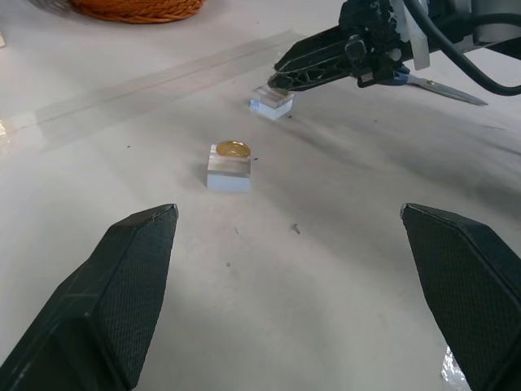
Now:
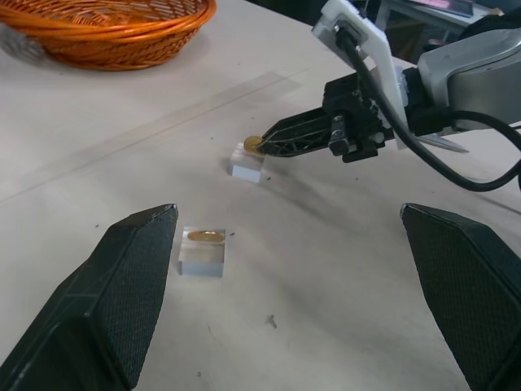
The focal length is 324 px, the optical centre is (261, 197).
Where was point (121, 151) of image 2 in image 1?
[148, 89]
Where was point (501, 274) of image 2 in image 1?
on the gripper
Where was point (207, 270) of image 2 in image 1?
[233, 184]
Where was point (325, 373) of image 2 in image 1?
[346, 271]
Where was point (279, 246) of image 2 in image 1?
[301, 171]
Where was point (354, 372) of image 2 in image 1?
[374, 272]
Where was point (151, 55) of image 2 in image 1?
[172, 8]
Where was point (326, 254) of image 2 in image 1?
[346, 180]
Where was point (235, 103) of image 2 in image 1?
[255, 55]
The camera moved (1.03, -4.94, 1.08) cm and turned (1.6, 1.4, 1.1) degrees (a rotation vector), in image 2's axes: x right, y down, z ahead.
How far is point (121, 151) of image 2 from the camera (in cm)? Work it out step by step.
Match in image 1: (148, 89)
Lens distortion: small
Without the rotation = (148, 89) rotated by (-1.6, -1.4, -1.1) degrees = (138, 100)
Disparity in y = 100 - 151 = -51 px
Pixels from centre = 100 - 197 = -97 px
Depth = (focal length × move down - pixels from centre × move ahead) / disparity = (324 × (-4.94) - (-97) × 1.08) / (-51) = (-1600.56 - (-104.76)) / (-51) = -1495.8 / (-51) = 29.3 cm
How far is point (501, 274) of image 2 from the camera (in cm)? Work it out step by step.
Match in image 1: it moves with the camera, so can't triangulate
Estimated depth ≈ 6.1 cm
